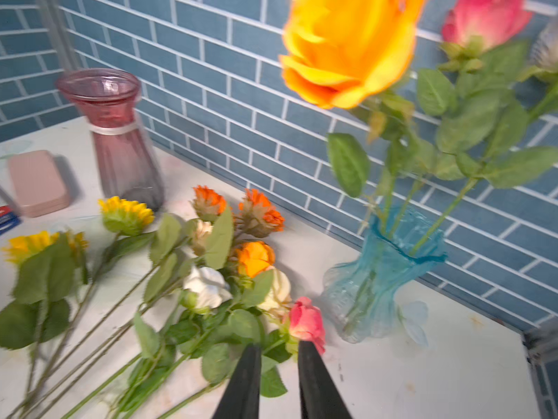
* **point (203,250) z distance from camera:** 366 mm
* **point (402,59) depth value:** 104 mm
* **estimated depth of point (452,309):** 448 mm
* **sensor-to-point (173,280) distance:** 350 mm
